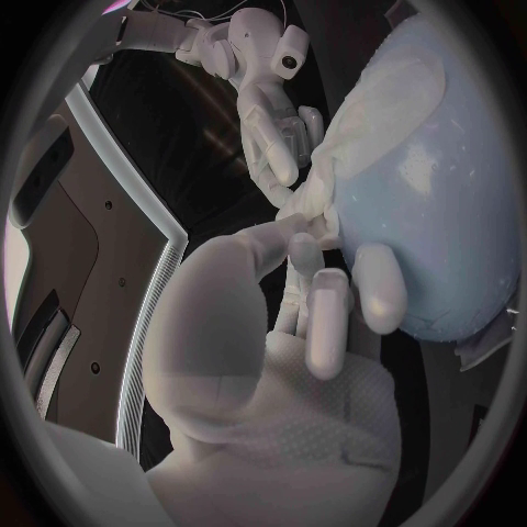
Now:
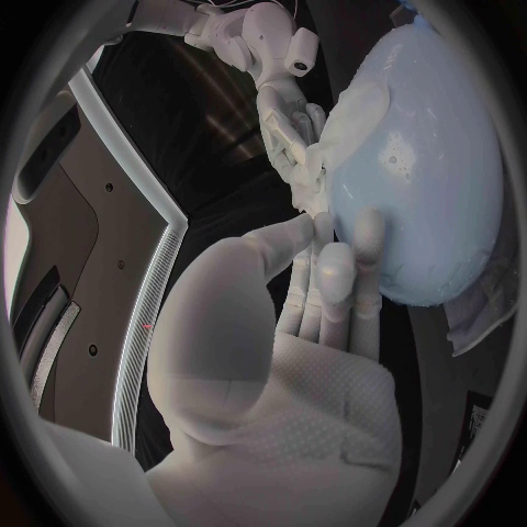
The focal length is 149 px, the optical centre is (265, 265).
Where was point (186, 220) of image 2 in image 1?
[186, 235]
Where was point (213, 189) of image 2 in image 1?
[212, 203]
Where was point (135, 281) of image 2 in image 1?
[136, 298]
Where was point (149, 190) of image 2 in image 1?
[149, 207]
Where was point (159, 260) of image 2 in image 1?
[160, 277]
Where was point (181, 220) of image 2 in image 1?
[181, 235]
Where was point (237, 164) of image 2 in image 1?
[236, 177]
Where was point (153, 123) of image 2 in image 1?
[150, 140]
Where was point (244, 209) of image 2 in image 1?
[244, 223]
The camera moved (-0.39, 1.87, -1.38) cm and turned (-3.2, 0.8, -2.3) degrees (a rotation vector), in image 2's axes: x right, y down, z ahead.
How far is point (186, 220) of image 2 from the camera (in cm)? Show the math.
Same point in image 1: (186, 235)
Lens distortion: too large to triangulate
Estimated depth ≈ 138.1 cm
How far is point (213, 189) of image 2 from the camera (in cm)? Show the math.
Same point in image 1: (212, 203)
Lens distortion: too large to triangulate
Estimated depth ≈ 117.6 cm
